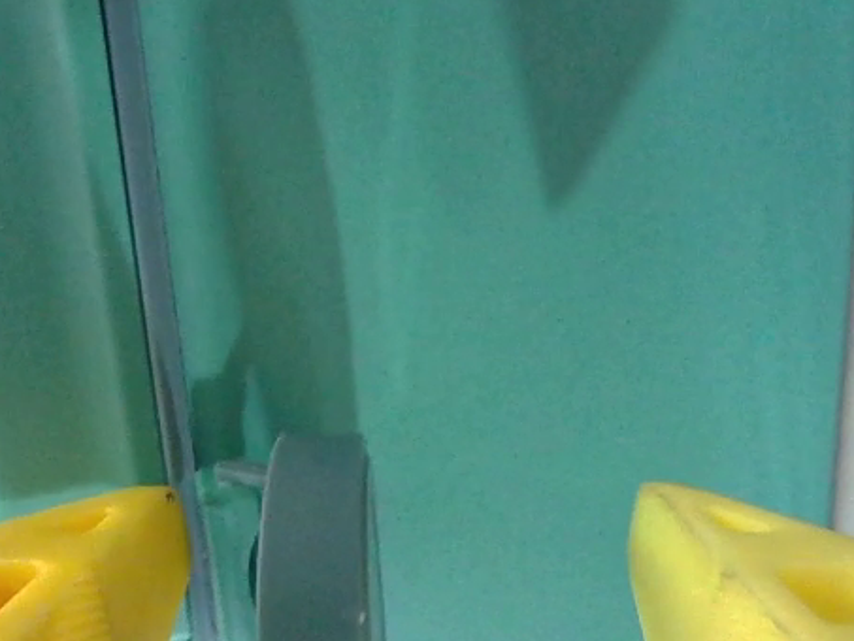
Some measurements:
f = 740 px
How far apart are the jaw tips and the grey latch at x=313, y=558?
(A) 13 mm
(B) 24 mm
(B)
